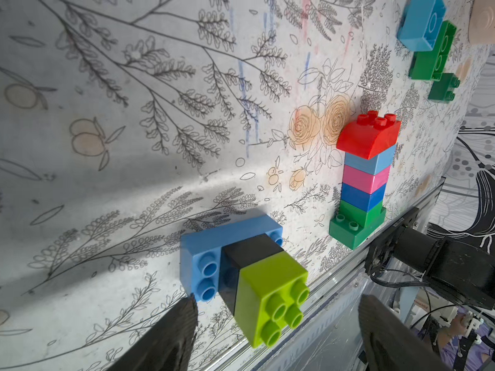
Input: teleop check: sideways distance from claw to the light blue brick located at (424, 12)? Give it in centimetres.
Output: 12.5 cm right.
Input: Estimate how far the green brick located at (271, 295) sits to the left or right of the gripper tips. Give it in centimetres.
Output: 0.1 cm left.
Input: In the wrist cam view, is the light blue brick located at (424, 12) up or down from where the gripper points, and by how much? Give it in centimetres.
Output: 13.1 cm up.
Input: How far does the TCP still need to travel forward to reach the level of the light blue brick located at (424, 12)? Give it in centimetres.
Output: 15.4 cm.
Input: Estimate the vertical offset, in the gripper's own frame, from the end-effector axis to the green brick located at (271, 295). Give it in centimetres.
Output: 0.3 cm up.
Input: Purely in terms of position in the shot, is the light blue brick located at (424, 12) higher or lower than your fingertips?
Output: Higher.
